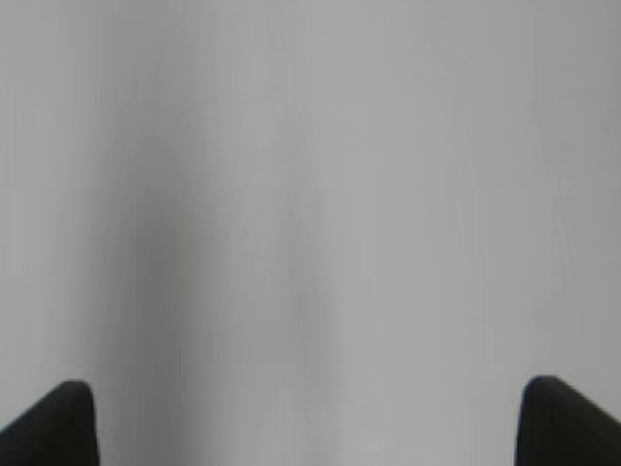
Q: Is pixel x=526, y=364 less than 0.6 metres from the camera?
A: yep
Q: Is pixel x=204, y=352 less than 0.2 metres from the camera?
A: nope
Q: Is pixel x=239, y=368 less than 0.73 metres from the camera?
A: yep
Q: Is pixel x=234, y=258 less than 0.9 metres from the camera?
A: yep
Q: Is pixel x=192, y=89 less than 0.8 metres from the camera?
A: yep
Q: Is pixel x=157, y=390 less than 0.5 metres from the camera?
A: yep
